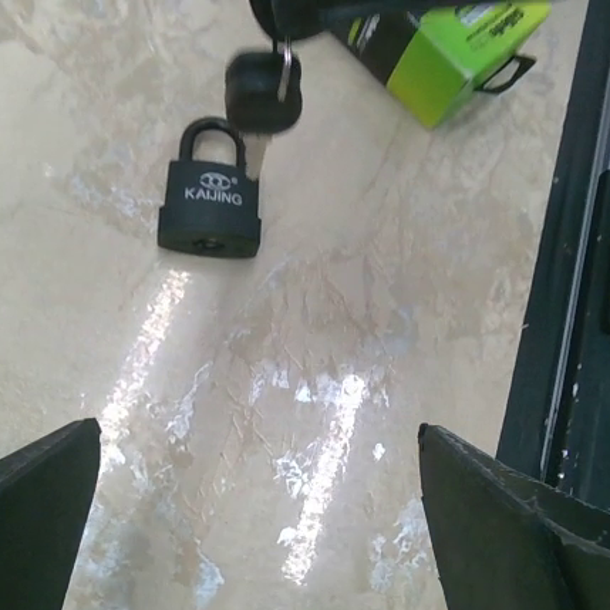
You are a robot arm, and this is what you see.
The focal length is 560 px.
**To touch the padlock, would the camera have to travel farther than the key @ 265,103 is from it?**
Yes

**Considering only the key @ 265,103 and the padlock, is the key @ 265,103 in the foreground or the background?**
The foreground

**Suppose the padlock gets flicked horizontally so it leaves the picture as soon as possible. Does it go right or left?**
Left

**If you stood where the camera is, facing the same way, which way, left or right, would you turn your head to look straight at the padlock?**
Left

**If you pan a magnifier downward starting at the photo's top edge, which of the key @ 265,103 or the padlock does it pass over first?**
The key

